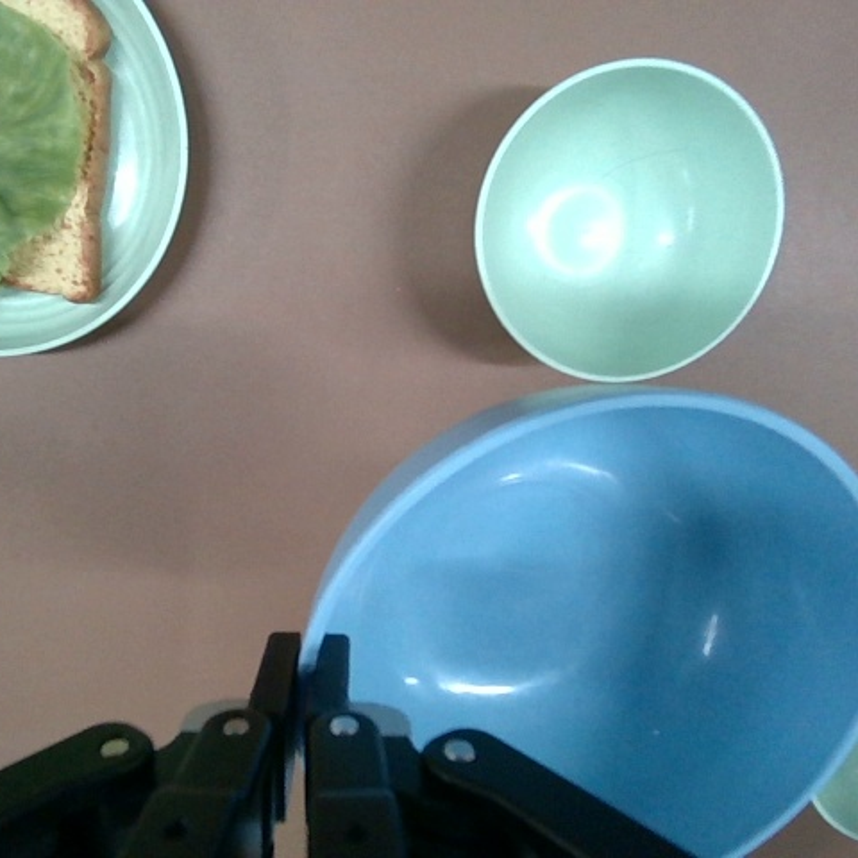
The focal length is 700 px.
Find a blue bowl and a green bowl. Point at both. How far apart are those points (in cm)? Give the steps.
Blue bowl: at (633, 581), depth ≈ 19.5 cm
Green bowl: at (633, 206), depth ≈ 34.0 cm
Gap across the image ≈ 16.6 cm
Depth gap = 34.0 − 19.5 = 14.5 cm
Straight-line distance = √(gap across the image² + depth gap²) = √(16.6² + 14.5²) = 22.0 cm
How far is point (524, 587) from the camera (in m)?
0.196
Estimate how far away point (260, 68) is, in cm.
32.9
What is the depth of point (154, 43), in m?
0.308
